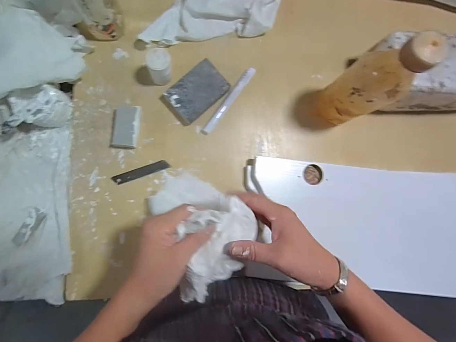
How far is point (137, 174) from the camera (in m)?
0.430
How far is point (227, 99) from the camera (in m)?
0.435
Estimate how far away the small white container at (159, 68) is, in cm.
42.4
